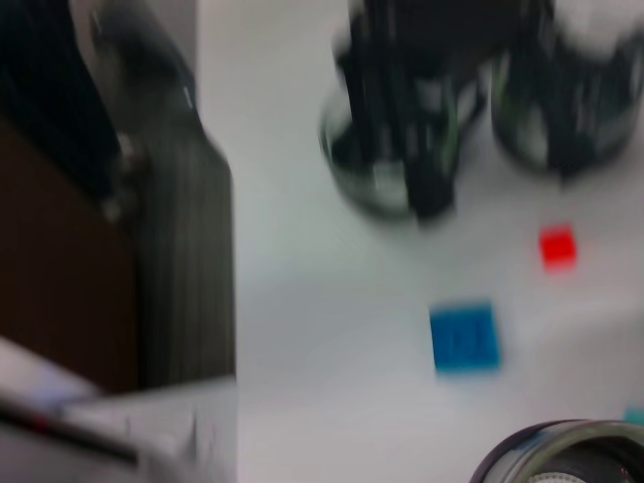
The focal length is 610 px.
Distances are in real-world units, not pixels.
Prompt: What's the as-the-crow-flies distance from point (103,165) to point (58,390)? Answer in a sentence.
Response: A string stretched from point (103,165) to point (58,390) would measure 51.4 centimeters.

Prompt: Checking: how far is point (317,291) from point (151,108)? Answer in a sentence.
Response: Measured in 3D, the distance from point (317,291) to point (151,108) is 129.7 centimeters.

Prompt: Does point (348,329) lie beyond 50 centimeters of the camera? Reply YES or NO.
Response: NO

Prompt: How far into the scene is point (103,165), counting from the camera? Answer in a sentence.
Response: Point (103,165) has a depth from the camera of 137.5 centimeters.

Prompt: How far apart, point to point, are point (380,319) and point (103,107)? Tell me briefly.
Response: Straight-line distance, point (380,319) to point (103,107): 114.0 centimeters.

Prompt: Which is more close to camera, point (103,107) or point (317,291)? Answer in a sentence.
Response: Weighing point (103,107) against point (317,291) for camera distance, the nearer is point (317,291).

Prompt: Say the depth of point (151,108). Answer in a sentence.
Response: The distance from the camera to point (151,108) is 152.4 centimeters.

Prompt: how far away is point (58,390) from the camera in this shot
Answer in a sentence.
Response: Along the camera's viewing axis, point (58,390) is 111.3 centimeters out.

